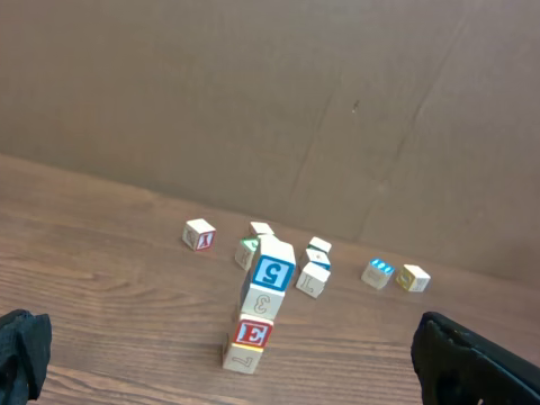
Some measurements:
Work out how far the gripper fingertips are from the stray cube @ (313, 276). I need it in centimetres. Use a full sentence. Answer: The distance from the fingertips to the stray cube @ (313, 276) is 39.3 cm.
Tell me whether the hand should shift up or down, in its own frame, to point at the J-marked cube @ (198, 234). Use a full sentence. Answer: In the gripper's own frame, the vertical direction toward the J-marked cube @ (198, 234) is down.
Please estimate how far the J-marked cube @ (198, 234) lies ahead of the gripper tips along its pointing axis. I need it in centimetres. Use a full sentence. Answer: Projected onto the approach axis, the distance from the fingertips to the J-marked cube @ (198, 234) comes to 34.6 cm.
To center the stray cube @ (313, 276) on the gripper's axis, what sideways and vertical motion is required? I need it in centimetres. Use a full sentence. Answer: The alignment correction needed for the stray cube @ (313, 276) in the gripper's own frame is 12.0 cm to the right and 21.5 cm down.
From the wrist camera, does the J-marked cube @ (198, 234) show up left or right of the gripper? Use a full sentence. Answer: The J-marked cube @ (198, 234) lies to the gripper's left.
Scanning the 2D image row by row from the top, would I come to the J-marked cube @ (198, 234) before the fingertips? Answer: Yes.
